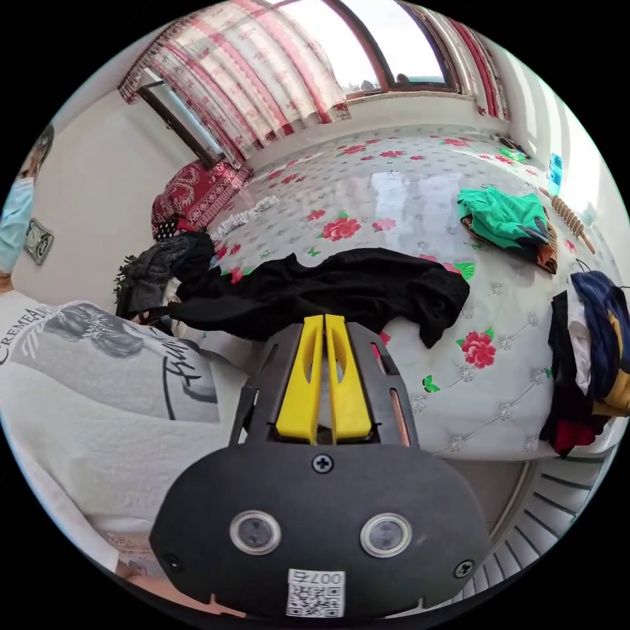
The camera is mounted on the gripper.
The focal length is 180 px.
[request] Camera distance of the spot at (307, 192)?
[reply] 85.4 centimeters.
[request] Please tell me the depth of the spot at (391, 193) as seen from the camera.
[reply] 59.2 centimeters.
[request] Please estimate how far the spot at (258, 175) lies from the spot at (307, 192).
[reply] 121.3 centimeters.
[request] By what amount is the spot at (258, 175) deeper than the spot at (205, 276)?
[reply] 74.5 centimeters.
